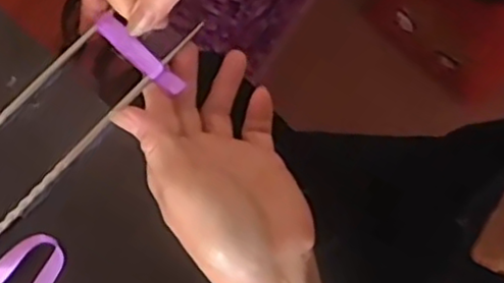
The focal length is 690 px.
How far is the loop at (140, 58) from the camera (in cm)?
42.7
